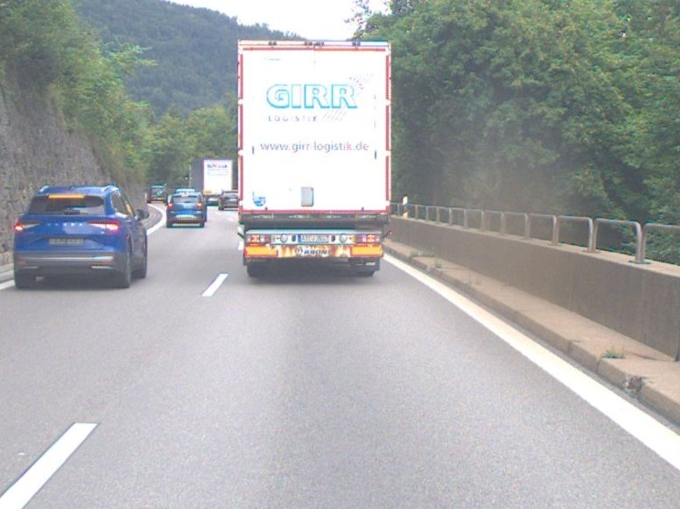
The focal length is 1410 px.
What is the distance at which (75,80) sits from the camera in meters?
45.2

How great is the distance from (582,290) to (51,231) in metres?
8.48

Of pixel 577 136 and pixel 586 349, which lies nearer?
pixel 586 349

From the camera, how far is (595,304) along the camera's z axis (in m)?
16.1

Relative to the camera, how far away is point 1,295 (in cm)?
2118

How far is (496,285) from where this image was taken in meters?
21.6

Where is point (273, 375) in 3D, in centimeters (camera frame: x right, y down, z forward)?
(-56, 97, 1201)

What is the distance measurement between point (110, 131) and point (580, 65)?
65.8 feet

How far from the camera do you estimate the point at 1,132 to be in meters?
31.5

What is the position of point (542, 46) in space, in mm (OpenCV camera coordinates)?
(7981, -7801, 55180)

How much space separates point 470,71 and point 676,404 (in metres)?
48.5

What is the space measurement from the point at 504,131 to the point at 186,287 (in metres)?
31.6

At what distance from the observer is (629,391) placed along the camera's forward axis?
11.0 metres

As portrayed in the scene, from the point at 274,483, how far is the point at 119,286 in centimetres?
1485

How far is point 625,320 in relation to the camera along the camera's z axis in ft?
47.7

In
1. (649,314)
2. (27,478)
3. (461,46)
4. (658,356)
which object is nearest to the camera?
(27,478)

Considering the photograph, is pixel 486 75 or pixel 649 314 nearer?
pixel 649 314

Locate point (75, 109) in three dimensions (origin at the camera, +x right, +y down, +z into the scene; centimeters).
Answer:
(-846, -445, 4505)

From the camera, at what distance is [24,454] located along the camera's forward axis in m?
8.35

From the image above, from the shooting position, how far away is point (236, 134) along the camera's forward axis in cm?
2267

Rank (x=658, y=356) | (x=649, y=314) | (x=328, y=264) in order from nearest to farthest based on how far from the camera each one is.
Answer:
(x=658, y=356)
(x=649, y=314)
(x=328, y=264)

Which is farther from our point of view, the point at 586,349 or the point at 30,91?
the point at 30,91

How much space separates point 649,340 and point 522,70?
1603 inches
